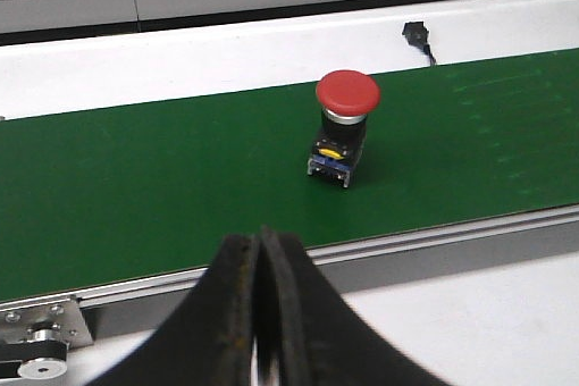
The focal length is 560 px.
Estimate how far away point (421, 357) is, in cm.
37.7
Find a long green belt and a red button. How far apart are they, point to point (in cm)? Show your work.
Long green belt: pixel (69, 201), depth: about 36.9 cm
Red button: pixel (346, 93), depth: about 32.1 cm
Gap in the image plane: about 18.8 cm
Depth gap = 36.9 - 32.1 = 4.8 cm
Straight-line distance = sqrt(gap in the image plane^2 + depth gap^2) = sqrt(18.8^2 + 4.8^2) = 19.4 cm
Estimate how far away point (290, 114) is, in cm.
42.5
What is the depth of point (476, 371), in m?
0.371
